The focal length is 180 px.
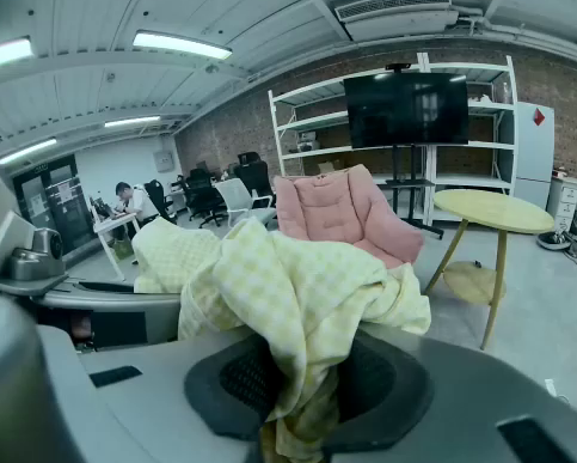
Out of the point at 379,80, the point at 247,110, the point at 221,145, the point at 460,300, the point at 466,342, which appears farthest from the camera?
the point at 221,145

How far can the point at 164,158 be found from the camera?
196.58 inches

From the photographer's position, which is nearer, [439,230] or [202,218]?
[439,230]

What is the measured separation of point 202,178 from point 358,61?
352.1 centimetres

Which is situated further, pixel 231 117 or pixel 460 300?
pixel 231 117

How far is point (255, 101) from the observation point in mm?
3088

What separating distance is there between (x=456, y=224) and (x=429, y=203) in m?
0.54

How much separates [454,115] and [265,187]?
2.37 m

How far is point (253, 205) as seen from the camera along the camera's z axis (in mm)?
2499

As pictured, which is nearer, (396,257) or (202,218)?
(396,257)

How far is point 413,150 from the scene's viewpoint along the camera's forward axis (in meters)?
1.50

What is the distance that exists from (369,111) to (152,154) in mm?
5998

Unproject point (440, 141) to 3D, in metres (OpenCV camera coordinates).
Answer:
(1.454, -0.887, 1.283)

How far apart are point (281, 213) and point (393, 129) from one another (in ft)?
4.69

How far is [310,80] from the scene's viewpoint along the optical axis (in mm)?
2390

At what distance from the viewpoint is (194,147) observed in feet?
15.46

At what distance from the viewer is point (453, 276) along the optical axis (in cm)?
73.8

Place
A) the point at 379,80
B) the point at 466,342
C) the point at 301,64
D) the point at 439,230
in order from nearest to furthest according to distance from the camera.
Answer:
the point at 466,342, the point at 379,80, the point at 439,230, the point at 301,64

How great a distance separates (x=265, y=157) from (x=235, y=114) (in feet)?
4.12

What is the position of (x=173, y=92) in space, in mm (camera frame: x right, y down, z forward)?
(-2493, -2842, 2954)

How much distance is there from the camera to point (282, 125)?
2962mm

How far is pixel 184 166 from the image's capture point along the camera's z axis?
210.72 inches

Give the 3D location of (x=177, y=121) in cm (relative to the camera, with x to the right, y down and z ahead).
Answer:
(-334.7, -316.5, 448.9)
